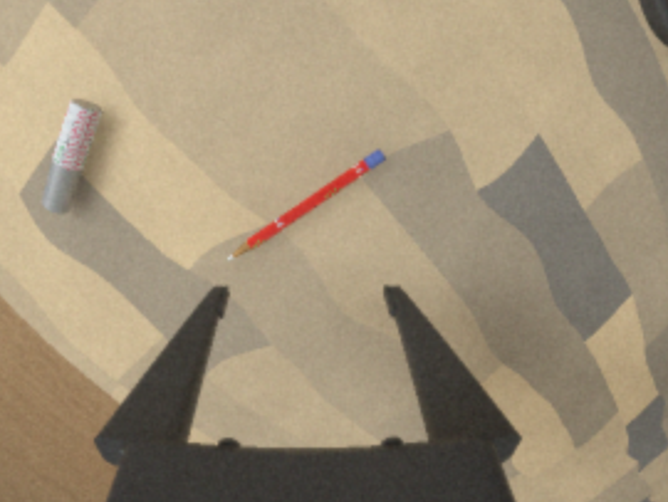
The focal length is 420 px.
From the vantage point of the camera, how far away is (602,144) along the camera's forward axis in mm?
247

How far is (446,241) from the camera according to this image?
26.4 cm

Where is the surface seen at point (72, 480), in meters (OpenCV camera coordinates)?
(-1.277, 1.235, 1.609)

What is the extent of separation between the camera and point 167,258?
9.93 inches

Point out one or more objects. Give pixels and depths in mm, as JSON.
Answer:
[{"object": "pencil", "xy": [310, 201], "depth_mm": 238}, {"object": "battery", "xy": [70, 154], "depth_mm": 200}]

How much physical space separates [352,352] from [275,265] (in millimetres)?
87

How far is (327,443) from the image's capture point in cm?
33.3

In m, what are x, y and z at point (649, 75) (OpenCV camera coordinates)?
(0.242, -0.120, 0.229)

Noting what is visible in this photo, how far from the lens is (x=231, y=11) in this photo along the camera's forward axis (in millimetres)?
196

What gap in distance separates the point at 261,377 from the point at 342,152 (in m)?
0.173

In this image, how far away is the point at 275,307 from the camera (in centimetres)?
27.3

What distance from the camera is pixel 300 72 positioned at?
21.4 cm

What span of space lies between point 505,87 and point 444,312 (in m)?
0.156

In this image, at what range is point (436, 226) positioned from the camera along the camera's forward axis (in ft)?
0.850
